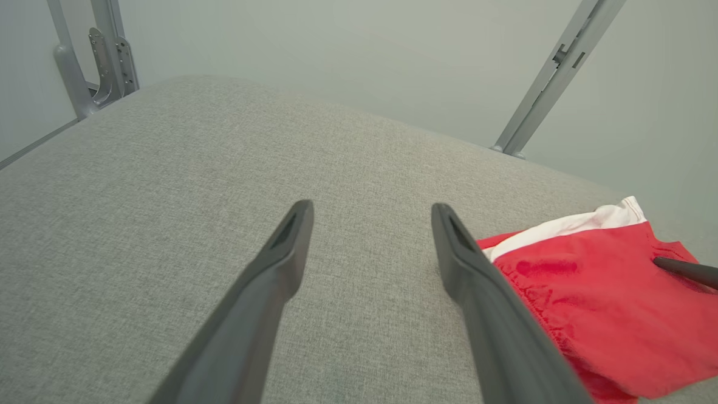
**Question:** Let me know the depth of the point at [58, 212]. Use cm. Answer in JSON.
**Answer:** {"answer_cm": 20}

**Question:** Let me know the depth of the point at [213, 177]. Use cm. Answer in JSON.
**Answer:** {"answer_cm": 25}

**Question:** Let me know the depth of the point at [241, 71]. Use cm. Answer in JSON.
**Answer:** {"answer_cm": 68}

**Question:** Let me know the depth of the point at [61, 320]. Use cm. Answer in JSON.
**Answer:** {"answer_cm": 15}

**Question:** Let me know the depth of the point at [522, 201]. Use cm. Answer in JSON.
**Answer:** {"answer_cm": 33}

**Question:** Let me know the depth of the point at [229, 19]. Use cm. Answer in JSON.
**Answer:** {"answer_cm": 61}

